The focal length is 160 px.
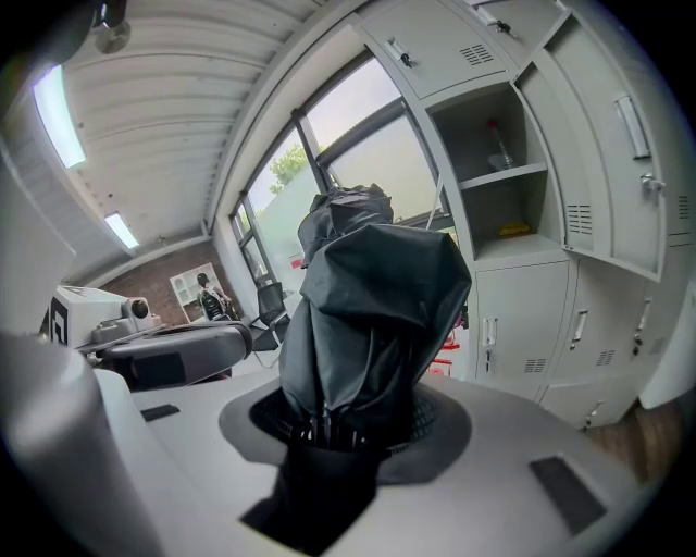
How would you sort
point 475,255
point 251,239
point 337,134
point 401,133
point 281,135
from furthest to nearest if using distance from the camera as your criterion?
point 251,239 > point 281,135 > point 337,134 > point 401,133 > point 475,255

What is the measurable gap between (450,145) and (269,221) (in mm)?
2339

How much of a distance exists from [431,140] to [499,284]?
41.0 centimetres

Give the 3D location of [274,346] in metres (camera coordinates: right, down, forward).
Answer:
(-0.746, 0.684, 1.535)

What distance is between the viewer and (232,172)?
5.790 ft

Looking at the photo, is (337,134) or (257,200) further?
(257,200)

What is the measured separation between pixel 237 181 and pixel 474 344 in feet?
10.184

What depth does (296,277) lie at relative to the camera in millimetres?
1271

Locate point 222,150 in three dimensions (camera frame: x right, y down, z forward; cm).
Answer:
(-168.0, -173.7, 153.9)

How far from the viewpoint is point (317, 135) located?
125.6 centimetres

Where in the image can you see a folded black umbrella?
[370,317]

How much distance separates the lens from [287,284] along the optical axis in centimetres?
130.8

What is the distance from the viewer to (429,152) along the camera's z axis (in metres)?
0.819

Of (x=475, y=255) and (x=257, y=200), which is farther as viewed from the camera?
(x=257, y=200)

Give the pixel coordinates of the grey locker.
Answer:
[511, 217]

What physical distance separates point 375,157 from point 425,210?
1.887 feet

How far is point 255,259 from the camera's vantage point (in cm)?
284.6

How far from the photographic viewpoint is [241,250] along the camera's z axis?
9.791 ft

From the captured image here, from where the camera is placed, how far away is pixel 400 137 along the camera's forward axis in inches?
36.50
